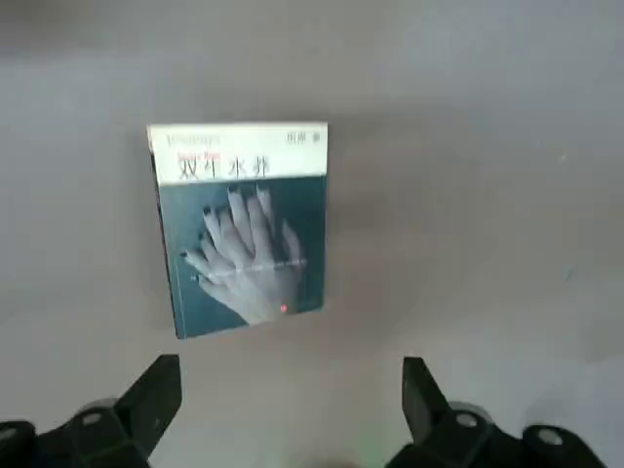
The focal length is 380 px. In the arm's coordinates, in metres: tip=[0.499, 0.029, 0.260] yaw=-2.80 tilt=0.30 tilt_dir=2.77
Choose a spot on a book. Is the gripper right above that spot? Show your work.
Book: at (241, 187)
Where the gripper would land: (254, 215)
Gap right in the picture ≈ -0.012 m
Gap up in the picture ≈ 0.029 m
Picture right, in the arm's axes = (cos(yaw), sin(yaw)) = (cos(-2.80), sin(-2.80)) = (-0.942, -0.335)
Picture up, in the arm's axes = (-sin(yaw), cos(yaw)) = (0.335, -0.942)
Move = gap right × picture right + gap up × picture up = -0.012 × (-0.942, -0.335) + 0.029 × (0.335, -0.942) = (0.021, -0.023) m
Target = tip + move = (0.499, 0.029) + (0.021, -0.023) = (0.520, 0.006) m
Length of the move = √(0.021² + (-0.023)²) = 0.031 m
Lined up (within 0.02 m)? 0.031 ≥ 0.02, so no
